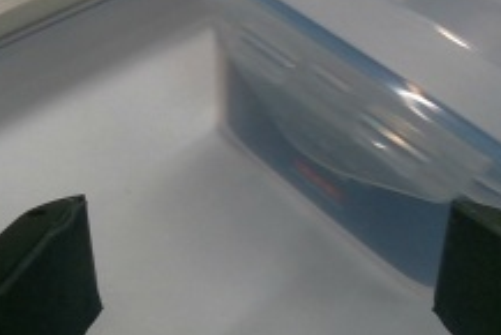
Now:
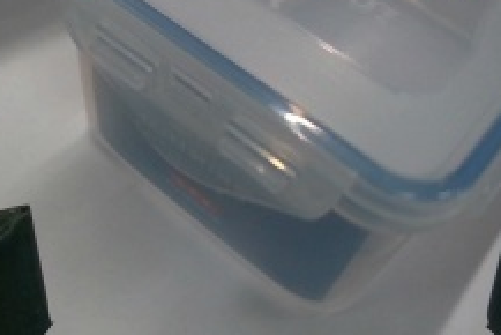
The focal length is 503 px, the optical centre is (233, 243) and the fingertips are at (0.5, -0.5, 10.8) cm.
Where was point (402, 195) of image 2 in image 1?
out of view
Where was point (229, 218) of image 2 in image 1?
[351, 204]
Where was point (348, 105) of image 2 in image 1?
[481, 95]
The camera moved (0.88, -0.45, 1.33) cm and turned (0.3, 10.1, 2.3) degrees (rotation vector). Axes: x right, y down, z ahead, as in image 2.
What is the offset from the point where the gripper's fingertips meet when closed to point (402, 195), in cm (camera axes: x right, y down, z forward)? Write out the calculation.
Match in image 1: out of view, so can't triangulate
Estimated depth ~ 10.6 cm
Right of the camera = (x - centre x) * depth / focal length = (402 - 233) * 10.6 / 503 = 3.6 cm
Down from the camera = (y - centre y) * depth / focal length = (195 - 243) * 10.6 / 503 = -1.0 cm
From the fingertips = (right, down, depth) - fingertips = (3.6, -1.0, 10.6) - (0.5, -0.5, 10.8) = (3.1, -0.5, -0.2) cm
If I closed now, would that point be between the fingertips? maybe
